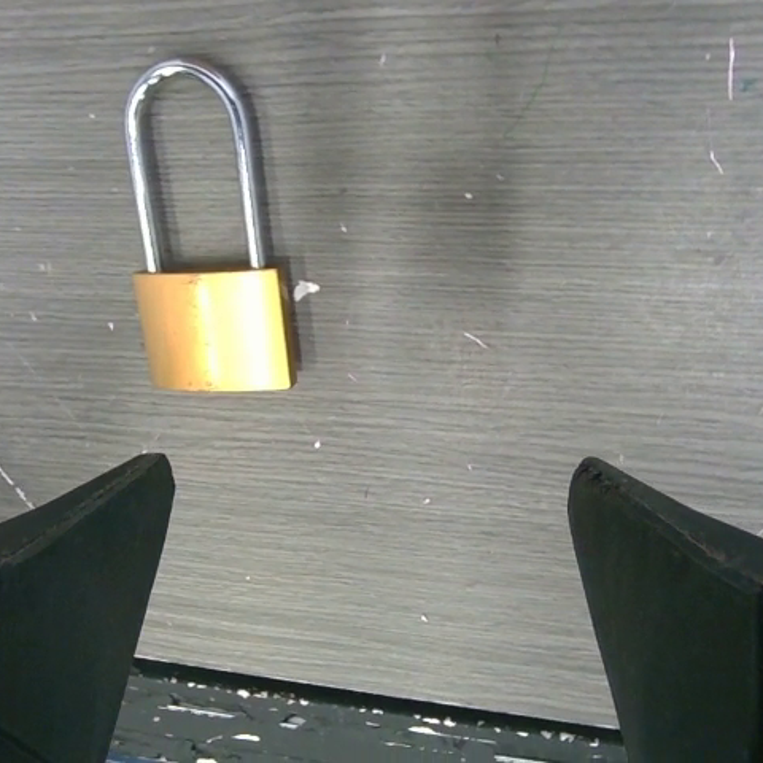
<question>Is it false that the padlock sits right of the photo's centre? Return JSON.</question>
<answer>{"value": "yes"}</answer>
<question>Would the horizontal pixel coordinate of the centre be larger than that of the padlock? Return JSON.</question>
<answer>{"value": "yes"}</answer>
